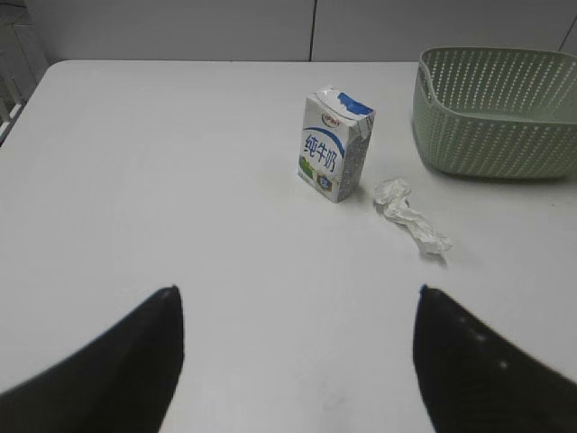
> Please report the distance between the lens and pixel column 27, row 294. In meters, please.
About 0.37 m.
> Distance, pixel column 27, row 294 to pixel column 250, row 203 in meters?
About 0.21 m.
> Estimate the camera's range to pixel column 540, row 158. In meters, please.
About 0.44 m.
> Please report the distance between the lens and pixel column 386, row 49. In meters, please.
About 0.69 m.
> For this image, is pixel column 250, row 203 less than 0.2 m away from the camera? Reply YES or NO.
NO.
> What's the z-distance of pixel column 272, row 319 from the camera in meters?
About 0.35 m.
